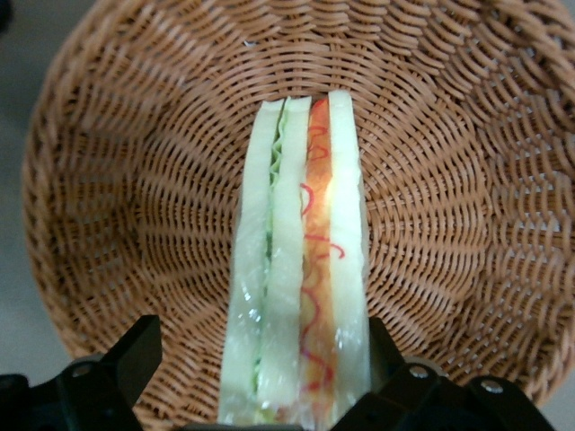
Compute the norm of the vector from pixel (270, 91) to the sandwich near (302, 269). -> roughly 114 millimetres
What's the difference between how far the basket weave near (136, 198) is and how far the sandwich near (302, 269) is from the camera? -> roughly 84 millimetres
Tell me the distance from the viewpoint to pixel (149, 364). -> roughly 136 millimetres
